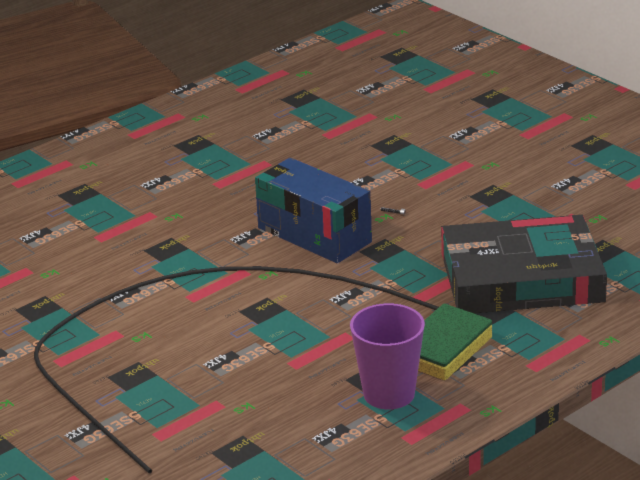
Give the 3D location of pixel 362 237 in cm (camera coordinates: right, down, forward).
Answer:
(5.3, -0.3, 240.2)

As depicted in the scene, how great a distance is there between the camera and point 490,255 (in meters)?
2.309

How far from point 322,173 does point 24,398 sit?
493 millimetres

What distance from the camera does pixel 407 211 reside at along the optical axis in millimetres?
2482

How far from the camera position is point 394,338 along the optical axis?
214.7 centimetres

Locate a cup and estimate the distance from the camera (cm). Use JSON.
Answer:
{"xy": [388, 353], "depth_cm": 207.2}

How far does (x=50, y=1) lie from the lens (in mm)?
4620

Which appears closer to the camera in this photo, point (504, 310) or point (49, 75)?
point (504, 310)

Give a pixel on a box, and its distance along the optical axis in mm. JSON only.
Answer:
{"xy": [523, 264], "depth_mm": 2289}

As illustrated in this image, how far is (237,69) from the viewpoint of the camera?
2.846 meters

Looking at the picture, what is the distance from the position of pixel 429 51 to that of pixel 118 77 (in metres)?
0.622

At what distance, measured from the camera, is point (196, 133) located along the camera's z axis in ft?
8.802

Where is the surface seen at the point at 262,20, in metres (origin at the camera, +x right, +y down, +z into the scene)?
(-0.133, -0.508, 4.482)

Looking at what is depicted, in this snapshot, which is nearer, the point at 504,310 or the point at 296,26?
the point at 504,310

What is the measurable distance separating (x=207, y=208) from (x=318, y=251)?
19.0cm

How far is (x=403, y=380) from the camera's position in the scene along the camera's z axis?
2.103 m

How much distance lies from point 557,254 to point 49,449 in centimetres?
64.8

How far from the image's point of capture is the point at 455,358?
2.171 metres

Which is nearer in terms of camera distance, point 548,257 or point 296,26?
point 548,257
